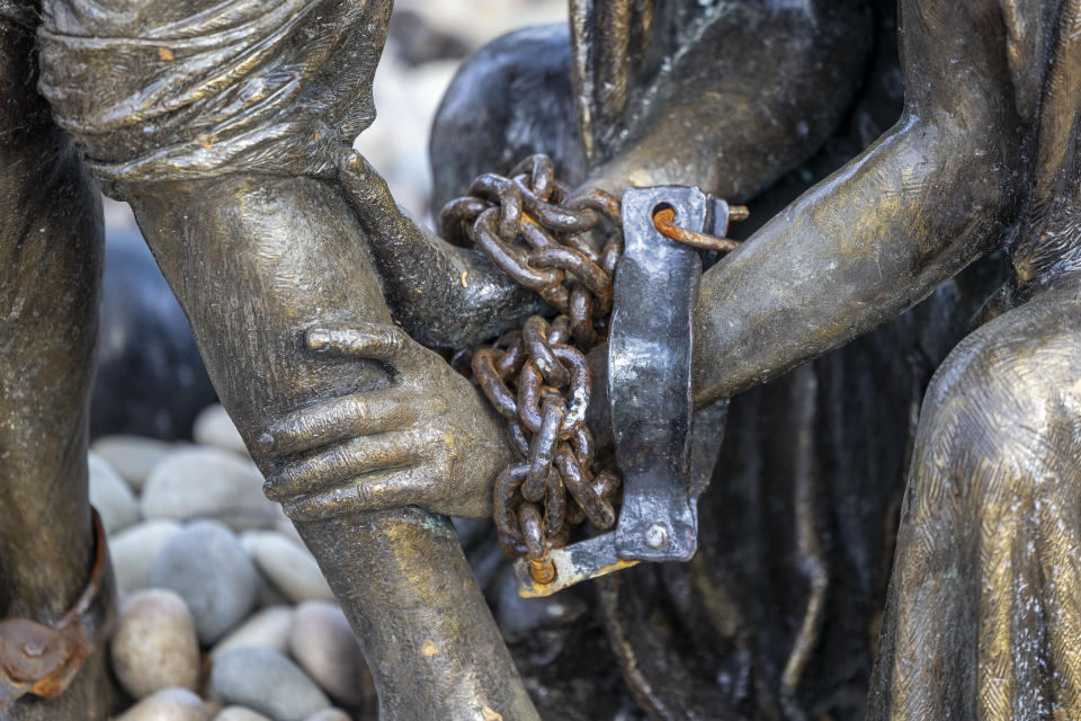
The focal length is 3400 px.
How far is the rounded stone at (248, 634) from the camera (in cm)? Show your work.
Edge pixels: (211, 652), (287, 648)
Actual size: about 3.6 cm
Size in pixels = sqrt((287 - 211)^2 + (652 - 648)^2) = 76 px
Depth = focal length * actual size / size in pixels = 3400 * 3.6 / 76 = 161.1 cm
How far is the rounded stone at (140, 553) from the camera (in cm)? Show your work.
Edge pixels: (145, 521), (145, 588)
Actual size: about 3.3 cm
Size in pixels = 588 - 521 = 67 px
Depth = focal length * actual size / size in pixels = 3400 * 3.3 / 67 = 167.5 cm
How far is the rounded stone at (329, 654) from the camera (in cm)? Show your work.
Edge pixels: (308, 601), (353, 707)
Actual size: about 5.4 cm
Size in pixels = sqrt((353 - 308)^2 + (707 - 601)^2) = 115 px
Depth = focal length * actual size / size in pixels = 3400 * 5.4 / 115 = 159.7 cm
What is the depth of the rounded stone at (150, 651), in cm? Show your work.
Edge pixels: (150, 588), (150, 695)
Actual size: about 4.9 cm
Size in pixels = 695 - 588 = 107 px
Depth = focal length * actual size / size in pixels = 3400 * 4.9 / 107 = 155.7 cm
